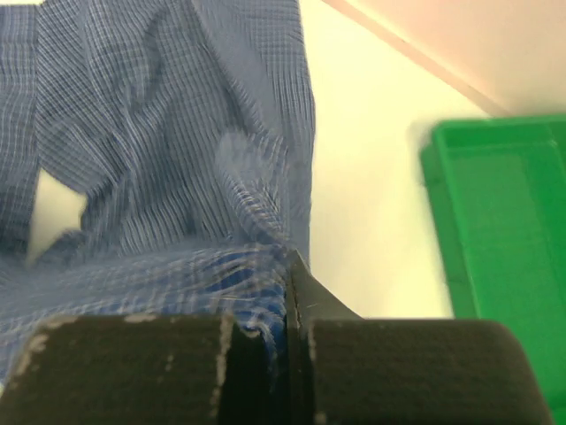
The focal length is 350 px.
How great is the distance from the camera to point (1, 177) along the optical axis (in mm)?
360

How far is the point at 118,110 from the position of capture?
39.1 cm

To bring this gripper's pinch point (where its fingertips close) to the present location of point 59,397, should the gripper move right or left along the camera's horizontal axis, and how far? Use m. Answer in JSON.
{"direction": "left", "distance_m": 0.019}

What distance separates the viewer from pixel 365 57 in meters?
0.474

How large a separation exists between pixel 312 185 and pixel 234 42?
0.202m

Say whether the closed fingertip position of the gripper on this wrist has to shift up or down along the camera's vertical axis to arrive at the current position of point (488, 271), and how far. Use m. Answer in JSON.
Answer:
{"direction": "down", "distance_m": 0.055}

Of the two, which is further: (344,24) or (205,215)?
(344,24)

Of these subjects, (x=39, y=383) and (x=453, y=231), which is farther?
(x=453, y=231)

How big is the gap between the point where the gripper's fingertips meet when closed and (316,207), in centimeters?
26.8

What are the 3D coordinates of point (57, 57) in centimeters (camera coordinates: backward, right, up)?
(-39.2, -26.3, 18.1)

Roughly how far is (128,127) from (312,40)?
10.44 inches

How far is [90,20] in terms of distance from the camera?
40.6 centimetres

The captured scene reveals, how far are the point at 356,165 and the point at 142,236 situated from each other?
0.263 metres

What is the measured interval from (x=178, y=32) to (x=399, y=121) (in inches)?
11.93

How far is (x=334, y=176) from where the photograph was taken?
1.402ft

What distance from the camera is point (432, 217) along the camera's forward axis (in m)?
0.435

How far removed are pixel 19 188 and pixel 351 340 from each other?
439 millimetres

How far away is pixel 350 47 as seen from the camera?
0.473 metres

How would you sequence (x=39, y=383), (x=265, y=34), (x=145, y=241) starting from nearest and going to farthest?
(x=39, y=383) < (x=145, y=241) < (x=265, y=34)

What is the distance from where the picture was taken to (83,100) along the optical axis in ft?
1.271

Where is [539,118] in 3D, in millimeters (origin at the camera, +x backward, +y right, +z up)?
(-432, 320, 122)

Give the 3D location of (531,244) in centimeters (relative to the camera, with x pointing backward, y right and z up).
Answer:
(-45.4, 32.5, -4.0)

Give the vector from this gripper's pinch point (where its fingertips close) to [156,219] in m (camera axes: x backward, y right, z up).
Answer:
(-0.207, -0.134, 0.012)

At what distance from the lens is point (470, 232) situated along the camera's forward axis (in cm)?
44.0

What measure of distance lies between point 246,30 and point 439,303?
41.6 cm

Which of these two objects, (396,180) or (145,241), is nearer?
(145,241)

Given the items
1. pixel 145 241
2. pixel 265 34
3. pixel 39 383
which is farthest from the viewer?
pixel 265 34
